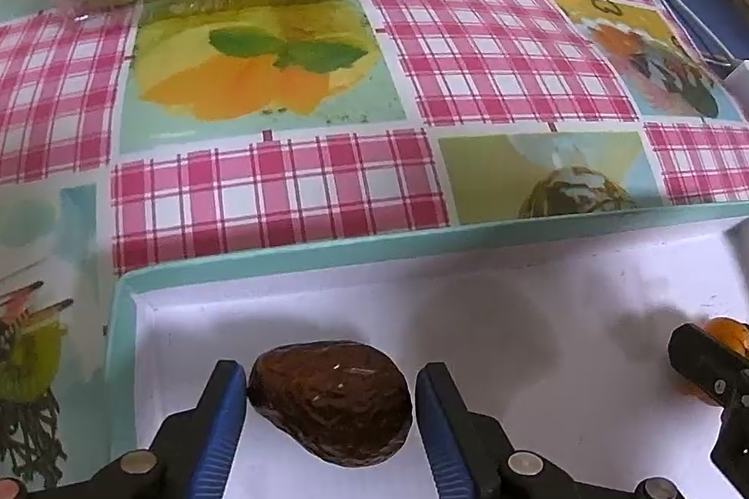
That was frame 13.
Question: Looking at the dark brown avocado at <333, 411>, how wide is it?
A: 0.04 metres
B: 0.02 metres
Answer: A

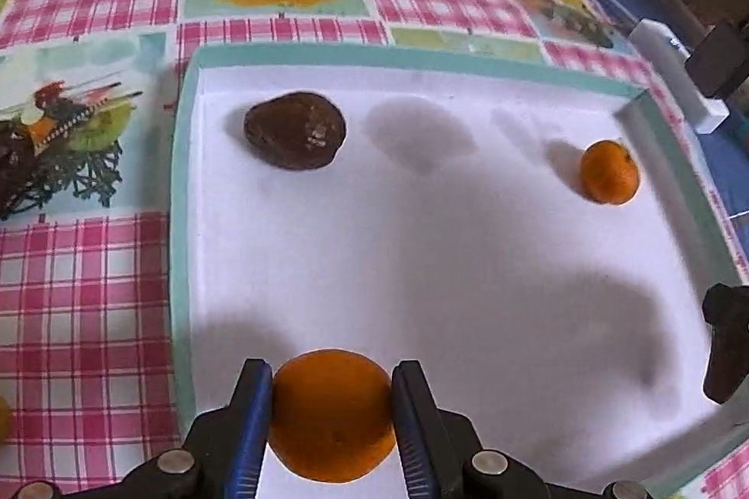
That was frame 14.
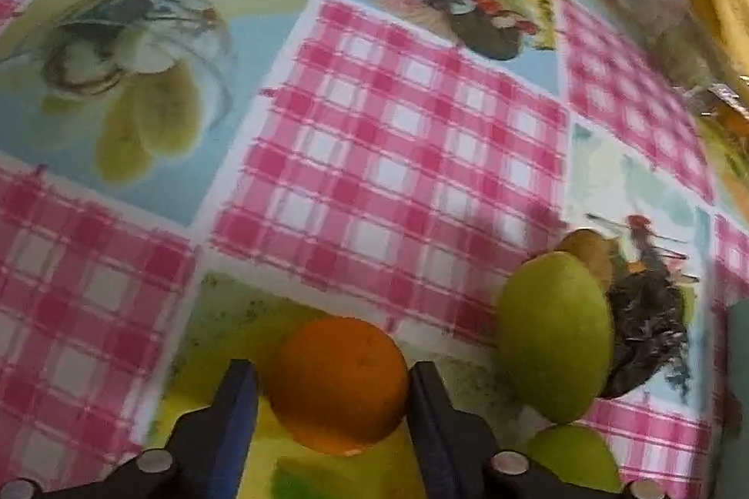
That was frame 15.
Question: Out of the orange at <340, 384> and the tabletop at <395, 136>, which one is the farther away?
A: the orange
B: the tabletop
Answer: B

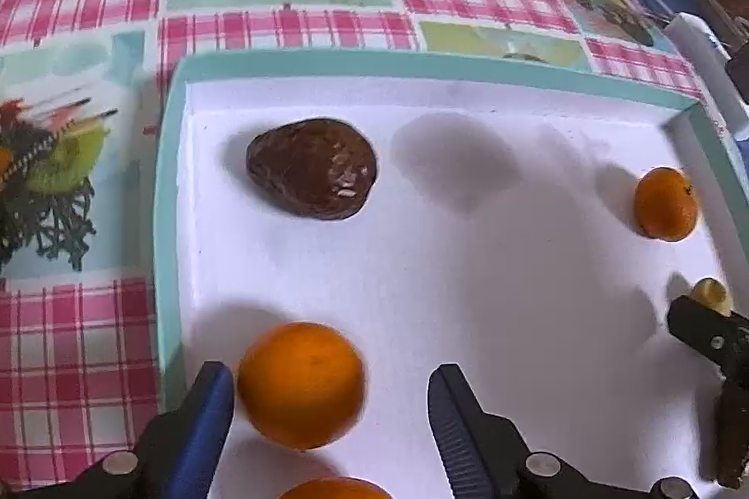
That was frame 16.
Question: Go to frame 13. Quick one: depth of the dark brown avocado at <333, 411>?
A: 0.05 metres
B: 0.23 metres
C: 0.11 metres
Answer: C

